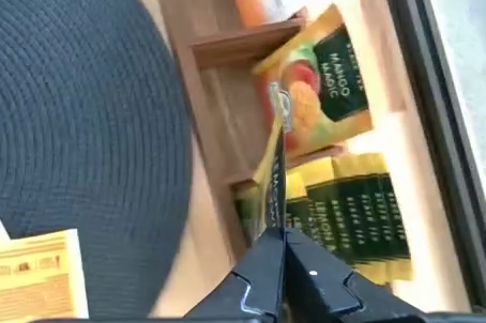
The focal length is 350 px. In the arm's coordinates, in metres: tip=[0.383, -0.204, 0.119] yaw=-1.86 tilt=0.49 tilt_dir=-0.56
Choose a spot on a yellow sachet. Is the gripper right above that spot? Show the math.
Yellow sachet: at (15, 278)
Spot straight below the gripper: (245, 236)
Gap right in the picture ≈ -0.134 m
Gap up in the picture ≈ -0.024 m
Picture right, in the arm's axes = (cos(yaw), sin(yaw)) = (cos(-1.86), sin(-1.86)) = (-0.285, -0.958)
Picture up, in the arm's axes = (-sin(yaw), cos(yaw)) = (0.958, -0.285)
Move = gap right * picture right + gap up * picture up = -0.134 * (-0.285, -0.958) + (-0.024) * (0.958, -0.285) = (0.015, 0.135) m
Goal = tip + move = (0.383, -0.204) + (0.015, 0.135) = (0.398, -0.069) m
Distance to move = sqrt(0.015^2 + 0.135^2) = 0.136 m
Lined up (within 0.02 m)? 0.136 >= 0.02, so no
